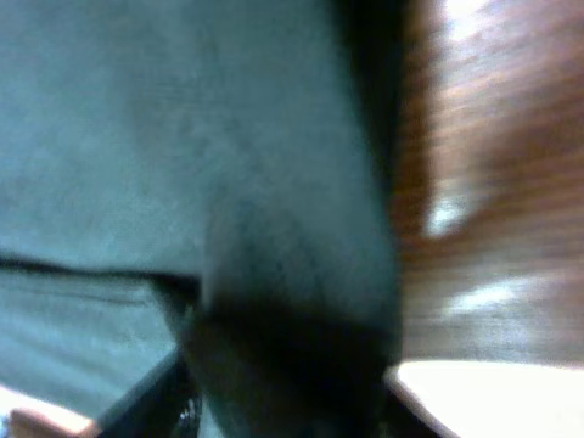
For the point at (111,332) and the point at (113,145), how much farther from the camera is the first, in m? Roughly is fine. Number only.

0.06

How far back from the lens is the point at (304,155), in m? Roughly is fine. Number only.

0.06

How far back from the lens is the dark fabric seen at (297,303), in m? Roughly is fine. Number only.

0.08

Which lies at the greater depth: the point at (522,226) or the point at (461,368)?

point at (461,368)

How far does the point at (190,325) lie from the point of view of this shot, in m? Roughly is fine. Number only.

0.09

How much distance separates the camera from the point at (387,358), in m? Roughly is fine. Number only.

0.08

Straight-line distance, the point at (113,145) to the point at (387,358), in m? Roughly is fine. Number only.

0.07

